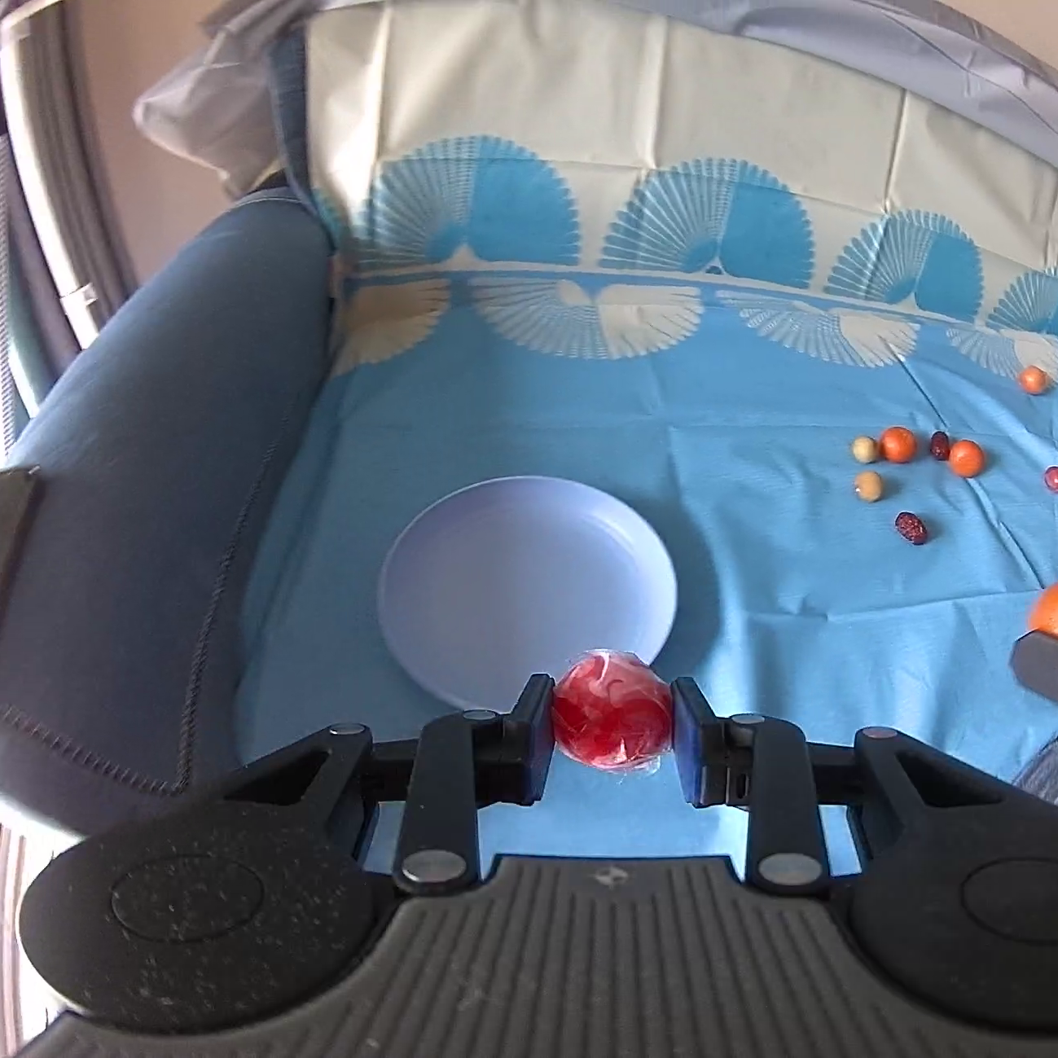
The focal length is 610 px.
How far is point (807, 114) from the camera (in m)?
0.559
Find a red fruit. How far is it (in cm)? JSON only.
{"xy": [613, 721], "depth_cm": 13.1}
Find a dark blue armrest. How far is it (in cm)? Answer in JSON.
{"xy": [165, 441], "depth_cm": 31.0}
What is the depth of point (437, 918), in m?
0.051
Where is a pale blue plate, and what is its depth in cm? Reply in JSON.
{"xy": [509, 577], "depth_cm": 41.1}
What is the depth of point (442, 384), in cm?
55.4
